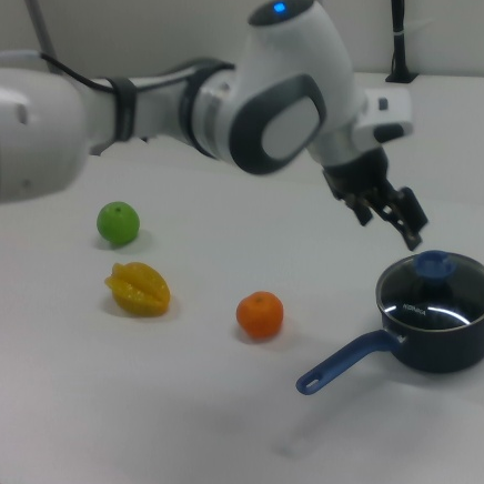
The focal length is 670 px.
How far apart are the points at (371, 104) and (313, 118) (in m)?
0.095
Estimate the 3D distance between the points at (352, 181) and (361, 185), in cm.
1.2
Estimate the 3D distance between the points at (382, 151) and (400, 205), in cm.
6.7
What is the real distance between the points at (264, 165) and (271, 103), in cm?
6.4
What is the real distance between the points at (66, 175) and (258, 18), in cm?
24.6
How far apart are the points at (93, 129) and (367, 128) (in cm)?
28.2
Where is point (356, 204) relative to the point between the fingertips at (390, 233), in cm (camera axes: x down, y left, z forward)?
-3.8, 4.3, 0.9
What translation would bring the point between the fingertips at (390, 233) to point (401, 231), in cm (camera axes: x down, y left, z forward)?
-0.4, -0.4, -6.9
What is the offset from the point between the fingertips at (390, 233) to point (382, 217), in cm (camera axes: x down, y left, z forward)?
-2.2, 1.9, -7.0
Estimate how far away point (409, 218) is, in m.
0.787
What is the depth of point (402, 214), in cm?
78.0
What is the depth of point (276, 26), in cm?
64.1
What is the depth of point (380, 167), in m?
0.780
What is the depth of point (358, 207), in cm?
89.7
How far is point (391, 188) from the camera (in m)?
0.797
